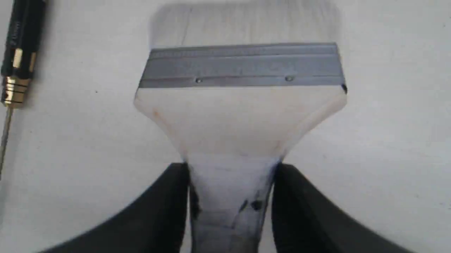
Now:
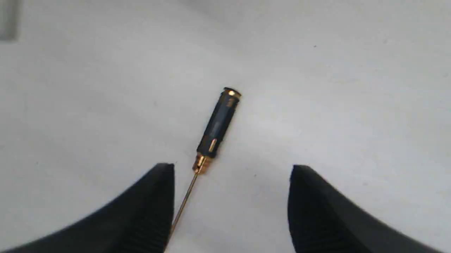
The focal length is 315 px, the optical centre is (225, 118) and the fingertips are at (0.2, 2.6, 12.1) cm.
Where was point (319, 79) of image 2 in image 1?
out of view
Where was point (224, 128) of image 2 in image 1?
[33, 31]
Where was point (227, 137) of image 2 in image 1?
[48, 47]
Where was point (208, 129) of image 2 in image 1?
[9, 34]
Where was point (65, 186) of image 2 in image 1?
out of view
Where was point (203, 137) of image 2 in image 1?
[4, 51]
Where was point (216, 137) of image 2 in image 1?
[22, 46]
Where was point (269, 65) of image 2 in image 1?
out of view
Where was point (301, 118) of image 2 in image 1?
out of view
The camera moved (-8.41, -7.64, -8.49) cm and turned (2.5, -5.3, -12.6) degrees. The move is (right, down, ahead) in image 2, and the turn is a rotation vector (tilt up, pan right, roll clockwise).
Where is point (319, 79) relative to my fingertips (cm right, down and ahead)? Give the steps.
Match in image 1: out of view, so can't triangulate
Depth by eye: about 29.2 cm
Right of the camera = (x - centre x) * depth / focal length = (319 - 225) * 29.2 / 315 = 8.7 cm
Down from the camera = (y - centre y) * depth / focal length = (79 - 118) * 29.2 / 315 = -3.6 cm
Offset = (right, down, depth) - fingertips = (8.7, -3.6, 29.2) - (0.2, 2.6, 12.1) = (8.5, -6.2, 17.1) cm
If I closed now, would that point be between the fingertips? no
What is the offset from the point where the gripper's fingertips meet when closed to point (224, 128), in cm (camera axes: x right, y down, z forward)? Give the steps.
Match in image 1: (33, 31)
Lens distortion: small
Without the rotation = (33, 31) rotated by (-2.5, 5.3, 12.6) degrees = (93, 15)
Disparity in x = 93 - 224 = -131 px
Pixels from centre = 93 - 225 = -132 px
Depth = (focal length * move right - pixels from centre * move ahead) / disparity = (315 * (-8.41) - (-132) * (-8.49)) / (-131) = (-2649.15 - 1120.68) / (-131) = -3769.83 / (-131) = 28.8 cm
Right of the camera = (x - centre x) * depth / focal length = (224 - 225) * 28.8 / 315 = -0.1 cm
Down from the camera = (y - centre y) * depth / focal length = (128 - 118) * 28.8 / 315 = 0.9 cm
Offset = (right, down, depth) - fingertips = (-0.1, 0.9, 28.8) - (0.2, 2.6, 12.1) = (-0.3, -1.7, 16.7) cm
If I closed now, would that point be between the fingertips? no
